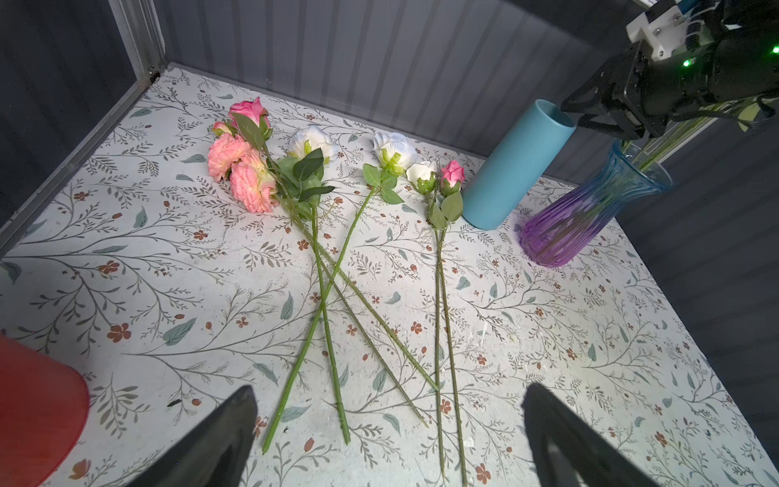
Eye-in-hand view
Q1. What's the lateral misalignment of the ruffled pink blooms located at (x=248, y=186) relative to the jaws?
A1. 18.3 cm left

Q2. How far must the fingertips go to be at the loose flowers located at (x=311, y=169)?
A2. around 38.2 cm

Q3. What is the remaining forward travel for the fingers to reach the ruffled pink blooms located at (x=248, y=186)?
A3. around 29.7 cm

